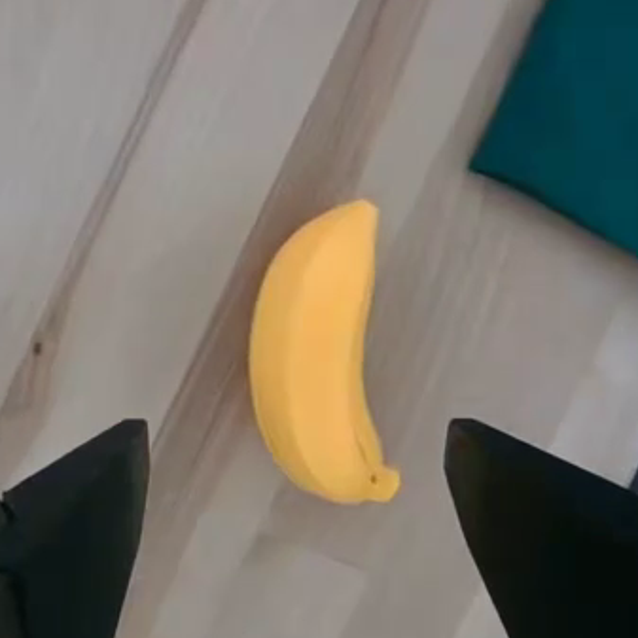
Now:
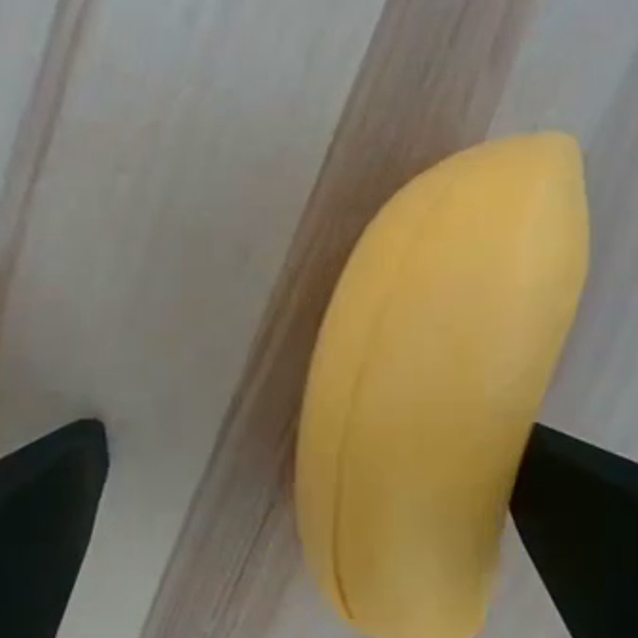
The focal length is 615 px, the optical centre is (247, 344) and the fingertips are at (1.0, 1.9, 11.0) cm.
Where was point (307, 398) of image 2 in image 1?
[251, 344]
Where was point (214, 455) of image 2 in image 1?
[183, 382]
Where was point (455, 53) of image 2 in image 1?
[330, 169]
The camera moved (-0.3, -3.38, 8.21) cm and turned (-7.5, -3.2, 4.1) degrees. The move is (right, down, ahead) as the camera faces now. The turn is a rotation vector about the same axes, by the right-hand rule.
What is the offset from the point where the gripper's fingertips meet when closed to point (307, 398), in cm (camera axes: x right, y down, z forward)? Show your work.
Same point in image 1: (251, 344)
Lens distortion: small
Corrected for the turn = (251, 344) rotated by (7.5, 3.2, -4.1) degrees = (283, 261)
Shift in y = 261 - 398 = -137 px
Pixels from centre = 261 - 344 = -83 px
Depth = (focal length * move down - pixels from centre * move ahead) / shift = (615 * (-3.38) - (-83) * 8.21) / (-137) = (-2078.7 - (-681.43)) / (-137) = -1397.27 / (-137) = 10.2 cm
Right of the camera = (x - centre x) * depth / focal length = (307 - 247) * 10.2 / 615 = 1.0 cm
Down from the camera = (y - centre y) * depth / focal length = (398 - 344) * 10.2 / 615 = 0.9 cm
Offset = (right, down, depth) - fingertips = (1.0, 0.9, 10.2) - (1.0, 1.9, 11.0) = (0.0, -1.0, -0.8) cm
Between the fingers? maybe
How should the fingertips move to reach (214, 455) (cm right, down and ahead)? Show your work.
Same point in image 1: (183, 382)
Lens distortion: small
Corrected for the turn = (183, 382) rotated by (7.5, 3.2, -4.1) degrees = (218, 305)
Shift in y = 305 - 455 = -150 px
Pixels from centre = 305 - 344 = -39 px
Depth = (focal length * move down - pixels from centre * move ahead) / shift = (615 * (-3.38) - (-39) * 8.21) / (-150) = (-2078.7 - (-320.19)) / (-150) = -1758.51 / (-150) = 11.7 cm
Right of the camera = (x - centre x) * depth / focal length = (214 - 247) * 11.7 / 615 = -0.6 cm
Down from the camera = (y - centre y) * depth / focal length = (455 - 344) * 11.7 / 615 = 2.1 cm
Offset = (right, down, depth) - fingertips = (-0.6, 2.1, 11.7) - (1.0, 1.9, 11.0) = (-1.6, 0.2, 0.7) cm
Between the fingers? maybe
